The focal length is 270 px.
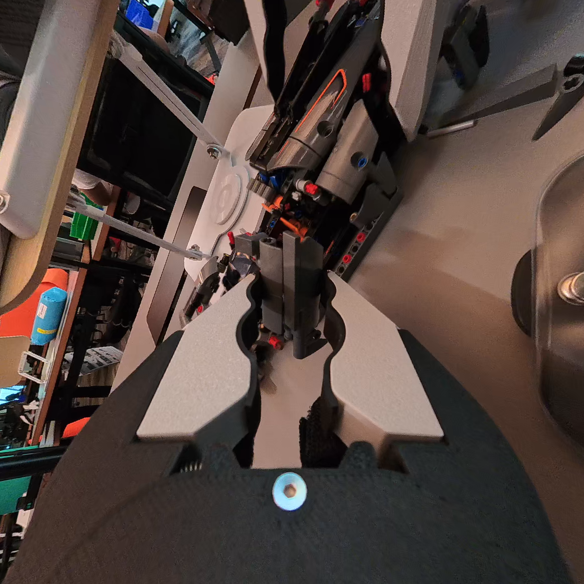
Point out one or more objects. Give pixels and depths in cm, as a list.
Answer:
- rounded dark container (582, 287): 8.8 cm

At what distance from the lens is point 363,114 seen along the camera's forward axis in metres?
0.142

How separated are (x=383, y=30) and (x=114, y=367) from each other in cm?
415.9

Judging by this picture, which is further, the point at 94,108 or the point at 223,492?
the point at 94,108

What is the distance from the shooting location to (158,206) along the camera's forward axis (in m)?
1.179

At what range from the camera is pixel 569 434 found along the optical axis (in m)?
0.087

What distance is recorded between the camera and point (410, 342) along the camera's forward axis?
8.7 centimetres

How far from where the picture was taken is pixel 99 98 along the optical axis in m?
0.854

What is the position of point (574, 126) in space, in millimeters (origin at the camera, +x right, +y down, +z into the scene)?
(118, -69, 117)

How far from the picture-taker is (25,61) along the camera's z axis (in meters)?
0.193

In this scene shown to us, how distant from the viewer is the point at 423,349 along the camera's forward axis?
0.085 metres

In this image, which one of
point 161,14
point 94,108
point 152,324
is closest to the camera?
point 152,324

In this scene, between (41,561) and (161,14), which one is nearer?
(41,561)

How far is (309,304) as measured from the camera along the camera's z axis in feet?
0.429

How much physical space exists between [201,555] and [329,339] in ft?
0.247

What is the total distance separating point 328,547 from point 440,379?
51 millimetres

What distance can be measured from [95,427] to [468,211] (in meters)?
0.172

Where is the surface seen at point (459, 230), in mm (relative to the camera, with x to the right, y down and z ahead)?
(86, -31, 140)
